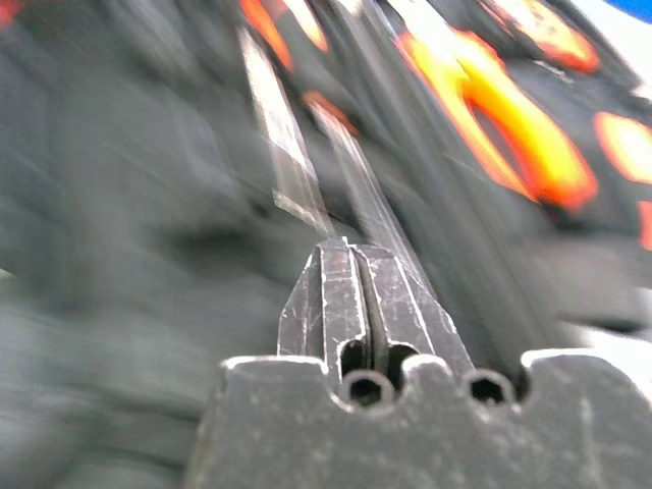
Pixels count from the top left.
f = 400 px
Assess if point [487, 409] is at a larger distance from the camera than point [593, 325].

nope

Nearer to camera: point [114, 200], or point [602, 391]?

point [602, 391]

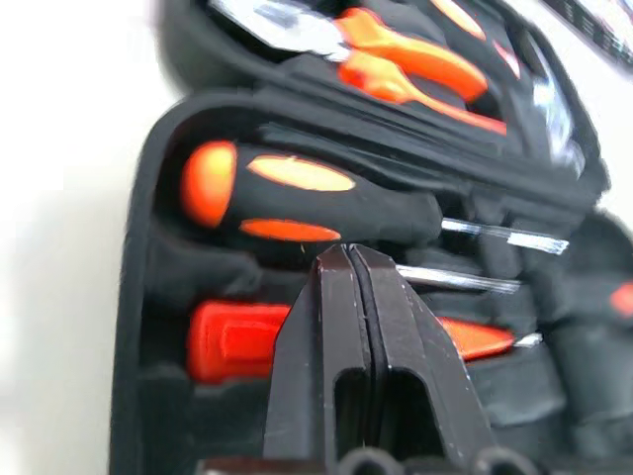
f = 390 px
Assess if point [251, 217] is at a larger distance from the camera than point [283, 49].

nope

Nearer to camera: point [230, 19], or point [486, 73]?

point [230, 19]

